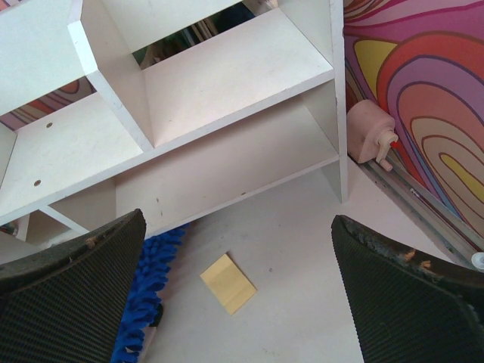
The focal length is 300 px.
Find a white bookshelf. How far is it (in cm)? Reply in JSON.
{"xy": [177, 139], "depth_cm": 28.4}
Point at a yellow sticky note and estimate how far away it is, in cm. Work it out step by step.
Position in the image: (224, 279)
Edges: (211, 265), (244, 303)
Span in pixels = √((244 - 211)² + (303 - 265)²) = 50 px
Physical span ≈ 7.6 cm
Distance = focal length × physical span / span in pixels = 300 × 7.6 / 50 = 45.6 cm
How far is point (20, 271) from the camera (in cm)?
7.2
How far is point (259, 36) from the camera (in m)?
0.334
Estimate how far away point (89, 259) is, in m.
0.095
